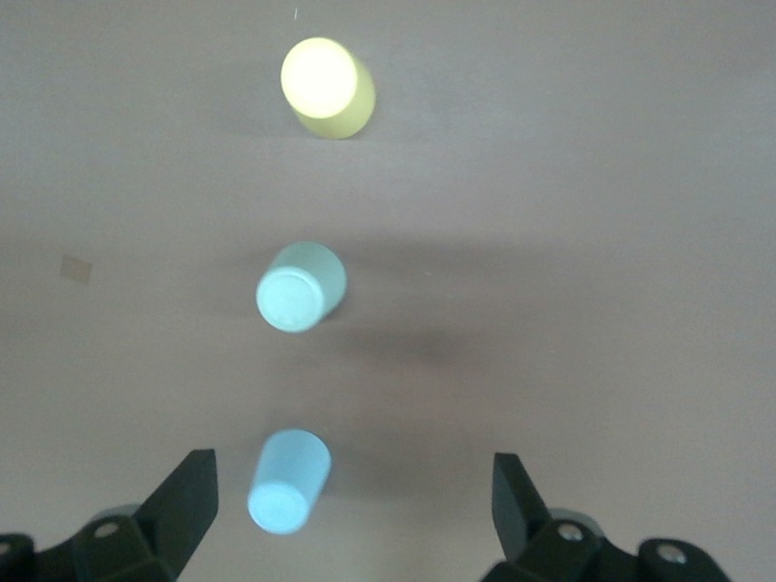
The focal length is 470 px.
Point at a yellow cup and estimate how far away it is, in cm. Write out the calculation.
Pixel: (325, 85)
Edge pixels: (298, 117), (357, 58)
Apparent span = √((357 − 298)² + (117 − 58)²) = 83 px
True span ≈ 6.1 cm
Distance from the camera = focal length × true span / apparent span = 470 × 6.1 / 83 = 34.5 cm
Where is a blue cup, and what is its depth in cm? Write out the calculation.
Pixel: (289, 481)
Edge pixels: (267, 532), (307, 431)
Apparent span = √((307 − 267)² + (532 − 431)²) = 109 px
True span ≈ 10.3 cm
Distance from the camera = focal length × true span / apparent span = 470 × 10.3 / 109 = 44.4 cm
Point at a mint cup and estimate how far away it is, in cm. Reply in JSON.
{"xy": [301, 287], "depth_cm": 38.2}
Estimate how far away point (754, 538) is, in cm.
53.4
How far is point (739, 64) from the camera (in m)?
0.414
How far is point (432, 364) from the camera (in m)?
0.488
